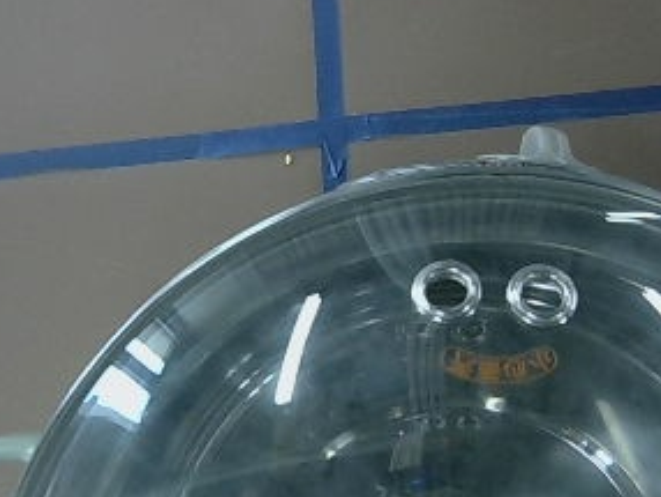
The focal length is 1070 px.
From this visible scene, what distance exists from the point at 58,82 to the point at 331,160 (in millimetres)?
110

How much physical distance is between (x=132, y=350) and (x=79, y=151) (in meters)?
0.17

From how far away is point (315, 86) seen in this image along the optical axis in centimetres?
41.2

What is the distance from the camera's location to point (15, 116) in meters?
0.42

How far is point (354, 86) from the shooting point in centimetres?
41.1

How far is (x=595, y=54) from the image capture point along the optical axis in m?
0.41

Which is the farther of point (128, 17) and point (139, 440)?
point (128, 17)

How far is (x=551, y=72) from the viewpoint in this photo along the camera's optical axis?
1.333ft

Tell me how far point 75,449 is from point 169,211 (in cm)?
16.2

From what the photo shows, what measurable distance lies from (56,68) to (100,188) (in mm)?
51

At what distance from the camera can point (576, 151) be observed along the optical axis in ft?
1.31

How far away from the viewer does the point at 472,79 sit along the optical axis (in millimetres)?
408

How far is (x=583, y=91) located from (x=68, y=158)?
0.646ft

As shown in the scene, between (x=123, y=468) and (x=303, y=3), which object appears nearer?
(x=123, y=468)

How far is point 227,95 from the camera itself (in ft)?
1.36

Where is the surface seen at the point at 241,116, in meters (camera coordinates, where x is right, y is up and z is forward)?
(-0.034, 0.050, 0.412)

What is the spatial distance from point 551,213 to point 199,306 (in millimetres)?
88

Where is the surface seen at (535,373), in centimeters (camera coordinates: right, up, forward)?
(5.5, -3.3, 28.3)

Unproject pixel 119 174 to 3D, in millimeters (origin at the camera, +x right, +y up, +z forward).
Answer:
(-80, 28, 411)

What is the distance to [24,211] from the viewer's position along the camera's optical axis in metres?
0.41
